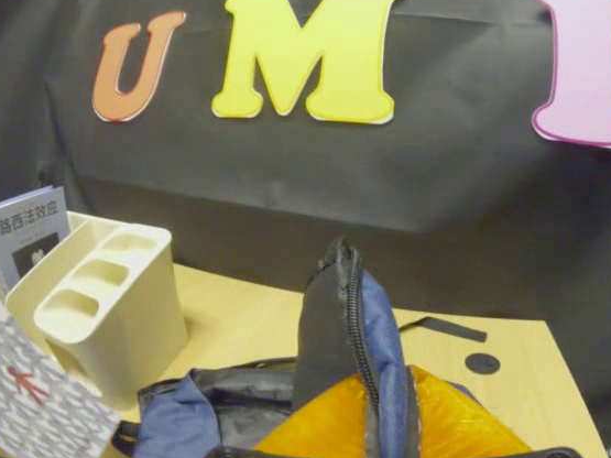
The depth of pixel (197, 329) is 575 mm.
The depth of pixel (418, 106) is 486 mm.
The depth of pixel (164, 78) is 684 mm.
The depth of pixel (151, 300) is 429 mm.
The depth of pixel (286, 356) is 509 mm.
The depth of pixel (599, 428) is 462 mm.
